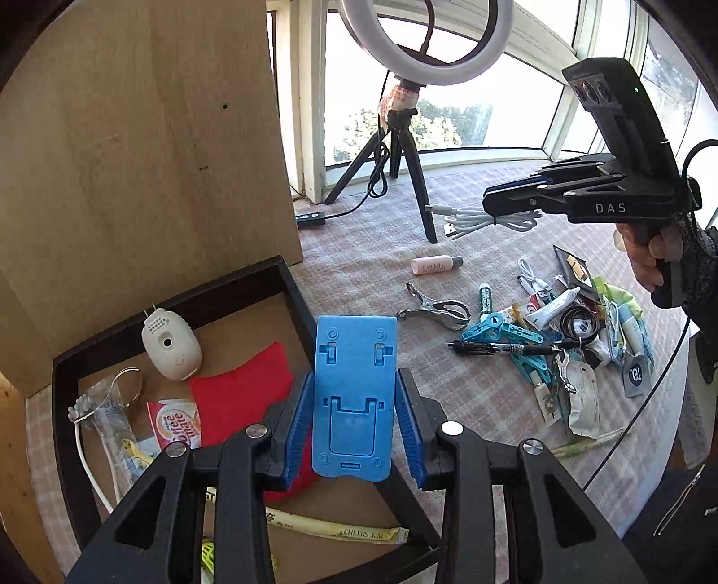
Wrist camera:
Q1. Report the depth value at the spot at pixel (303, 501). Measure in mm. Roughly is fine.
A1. 192 millimetres

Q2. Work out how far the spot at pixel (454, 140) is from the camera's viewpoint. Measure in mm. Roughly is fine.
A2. 537 millimetres

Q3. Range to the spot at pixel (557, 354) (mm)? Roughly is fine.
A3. 258 millimetres

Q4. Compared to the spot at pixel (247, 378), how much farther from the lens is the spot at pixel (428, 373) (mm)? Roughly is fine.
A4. 56 millimetres

